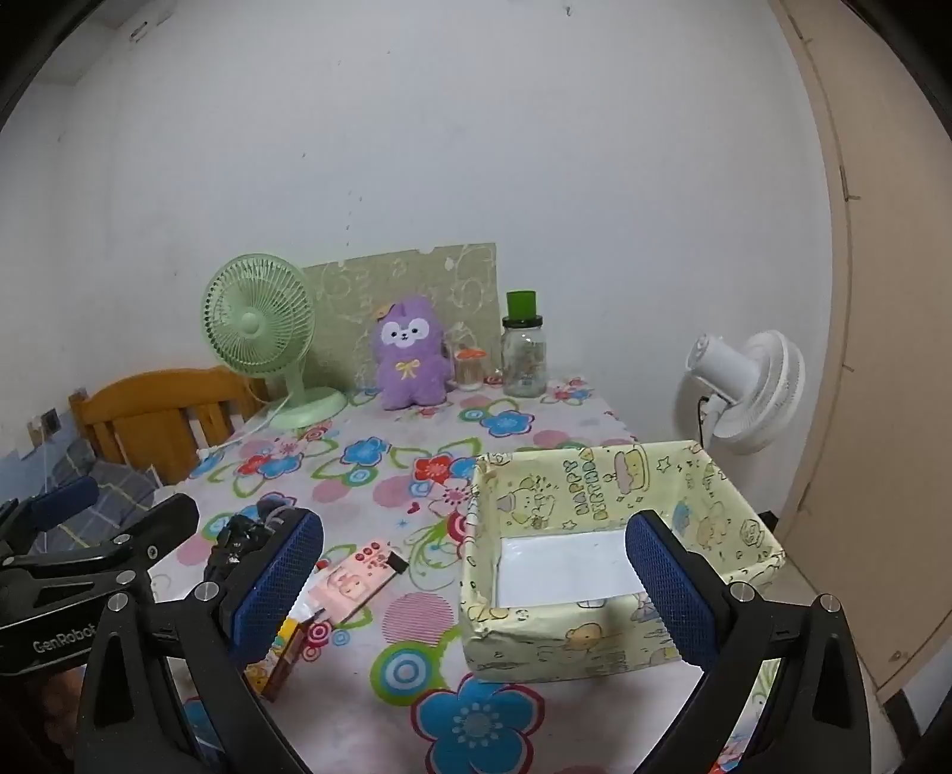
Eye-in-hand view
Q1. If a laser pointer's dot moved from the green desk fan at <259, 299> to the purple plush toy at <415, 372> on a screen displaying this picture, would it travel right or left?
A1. right

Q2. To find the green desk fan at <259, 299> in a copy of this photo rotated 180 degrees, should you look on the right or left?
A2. right

